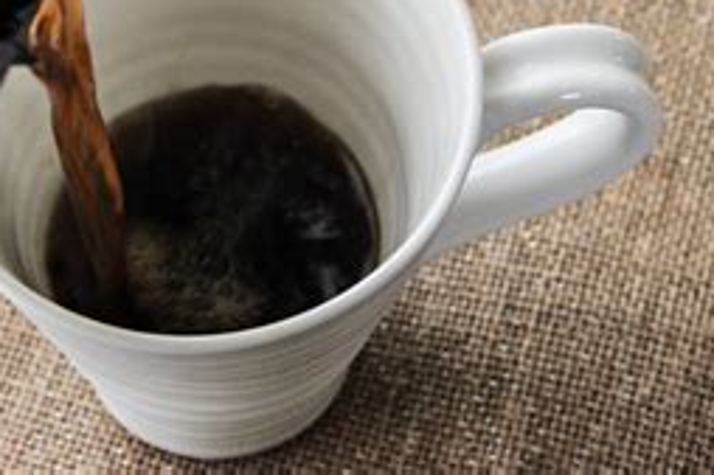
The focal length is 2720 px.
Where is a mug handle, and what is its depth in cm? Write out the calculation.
Location: (563, 144)
Edge pixels: (434, 254), (631, 37)
Size in the image = sqrt((631 - 434)^2 + (254 - 37)^2) = 293 px
Physical size: about 4.8 cm
Depth = focal length * physical size / size in the image = 2720 * 4.8 / 293 = 44.6 cm
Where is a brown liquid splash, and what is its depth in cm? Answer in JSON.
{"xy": [80, 122], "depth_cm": 45.2}
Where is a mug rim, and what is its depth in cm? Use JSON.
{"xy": [355, 290], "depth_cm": 41.6}
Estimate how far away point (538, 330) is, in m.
0.496
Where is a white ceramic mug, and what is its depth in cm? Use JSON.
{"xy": [333, 57], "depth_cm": 48.7}
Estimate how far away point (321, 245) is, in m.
0.484
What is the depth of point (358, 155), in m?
0.491
